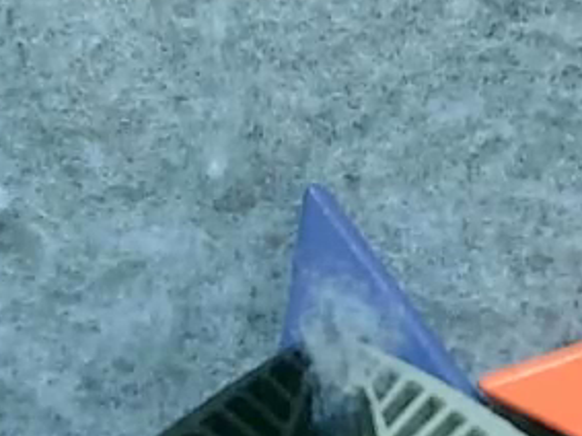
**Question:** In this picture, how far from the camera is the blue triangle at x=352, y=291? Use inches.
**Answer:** Approximately 4.9 in.

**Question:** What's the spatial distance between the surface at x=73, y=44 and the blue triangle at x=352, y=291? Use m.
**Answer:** Just about 0.056 m.

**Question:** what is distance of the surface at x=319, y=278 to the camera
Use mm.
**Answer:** 126 mm from the camera.

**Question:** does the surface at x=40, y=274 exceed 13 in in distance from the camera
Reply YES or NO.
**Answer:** NO.

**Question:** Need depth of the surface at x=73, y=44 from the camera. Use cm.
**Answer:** Close to 14.2 cm.

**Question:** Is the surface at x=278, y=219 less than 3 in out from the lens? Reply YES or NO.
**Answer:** NO.

